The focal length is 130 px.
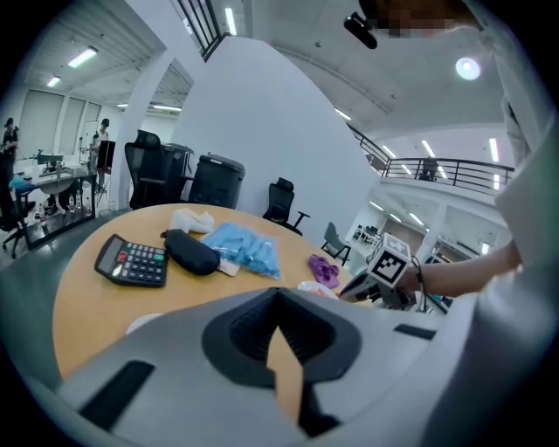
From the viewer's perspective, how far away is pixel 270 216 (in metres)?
2.003

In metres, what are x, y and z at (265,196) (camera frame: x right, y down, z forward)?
(-0.225, -0.457, 2.215)

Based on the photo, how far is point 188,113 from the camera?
1.584 meters

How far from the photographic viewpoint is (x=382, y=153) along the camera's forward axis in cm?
346.7

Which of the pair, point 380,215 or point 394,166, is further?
point 380,215

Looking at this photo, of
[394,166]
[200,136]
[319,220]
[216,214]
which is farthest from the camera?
[394,166]

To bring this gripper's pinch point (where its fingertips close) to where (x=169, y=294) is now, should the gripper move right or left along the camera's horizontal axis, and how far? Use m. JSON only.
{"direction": "left", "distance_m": 0.219}

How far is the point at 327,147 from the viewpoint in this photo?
208.1 centimetres

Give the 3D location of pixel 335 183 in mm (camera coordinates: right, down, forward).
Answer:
(1093, -758, 2331)

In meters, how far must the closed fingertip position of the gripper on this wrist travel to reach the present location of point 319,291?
0.343

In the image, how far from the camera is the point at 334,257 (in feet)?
5.952

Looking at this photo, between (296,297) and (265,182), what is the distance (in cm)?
219.3

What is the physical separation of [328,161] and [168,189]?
99.20 inches

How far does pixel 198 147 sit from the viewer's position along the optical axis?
1795mm

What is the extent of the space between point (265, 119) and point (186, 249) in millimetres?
2324

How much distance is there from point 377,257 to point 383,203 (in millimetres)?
6363

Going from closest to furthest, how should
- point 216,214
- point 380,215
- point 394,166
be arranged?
1. point 216,214
2. point 394,166
3. point 380,215

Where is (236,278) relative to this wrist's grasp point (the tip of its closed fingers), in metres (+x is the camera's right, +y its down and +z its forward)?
(-0.117, 0.089, 0.211)

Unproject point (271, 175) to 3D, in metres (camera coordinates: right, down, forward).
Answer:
(-0.117, -0.809, 2.112)

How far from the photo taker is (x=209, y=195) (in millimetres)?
1437

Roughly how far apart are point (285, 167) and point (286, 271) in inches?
79.00

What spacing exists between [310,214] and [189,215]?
7.454 feet

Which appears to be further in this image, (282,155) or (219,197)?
(282,155)

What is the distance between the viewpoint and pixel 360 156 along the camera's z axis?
2212 mm

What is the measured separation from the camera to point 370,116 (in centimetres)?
340.4

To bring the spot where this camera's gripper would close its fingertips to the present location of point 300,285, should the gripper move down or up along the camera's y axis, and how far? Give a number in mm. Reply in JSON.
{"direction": "down", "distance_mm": 134}
